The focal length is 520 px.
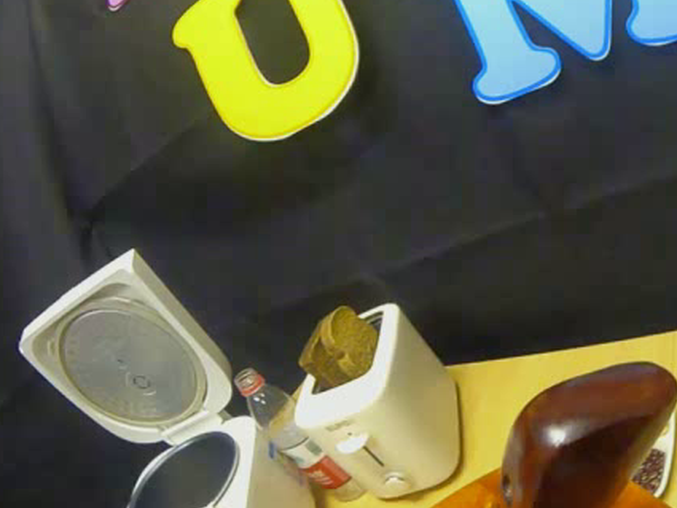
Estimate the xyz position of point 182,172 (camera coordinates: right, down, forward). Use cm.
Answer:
(-28.9, -15.6, 88.2)

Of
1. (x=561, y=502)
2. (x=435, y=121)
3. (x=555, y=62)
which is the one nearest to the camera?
(x=561, y=502)

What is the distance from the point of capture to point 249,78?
0.72m

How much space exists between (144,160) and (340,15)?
1.602ft

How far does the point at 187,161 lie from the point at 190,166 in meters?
0.01

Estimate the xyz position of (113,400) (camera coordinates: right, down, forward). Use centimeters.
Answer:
(-32.6, 21.0, 62.9)

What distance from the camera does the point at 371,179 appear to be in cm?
70.5

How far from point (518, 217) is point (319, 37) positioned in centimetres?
38.4

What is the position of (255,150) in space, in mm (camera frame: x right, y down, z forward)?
(-137, -176, 786)

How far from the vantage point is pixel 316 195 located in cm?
76.7

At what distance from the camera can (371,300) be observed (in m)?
0.81

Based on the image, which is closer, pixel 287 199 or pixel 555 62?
pixel 555 62

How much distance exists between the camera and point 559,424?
2.83 inches

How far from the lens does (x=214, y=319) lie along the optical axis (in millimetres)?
1005

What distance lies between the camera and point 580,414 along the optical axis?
7.1 centimetres

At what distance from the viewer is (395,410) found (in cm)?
50.3

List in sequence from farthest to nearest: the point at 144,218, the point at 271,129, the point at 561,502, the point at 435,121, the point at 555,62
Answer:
the point at 144,218 > the point at 271,129 > the point at 435,121 > the point at 555,62 > the point at 561,502

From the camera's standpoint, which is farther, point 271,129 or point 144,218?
point 144,218

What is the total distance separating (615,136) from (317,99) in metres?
0.40

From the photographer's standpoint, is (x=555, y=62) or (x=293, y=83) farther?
(x=293, y=83)

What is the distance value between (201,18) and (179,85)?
0.13m

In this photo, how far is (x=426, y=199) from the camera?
26.67 inches

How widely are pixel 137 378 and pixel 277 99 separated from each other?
0.46m
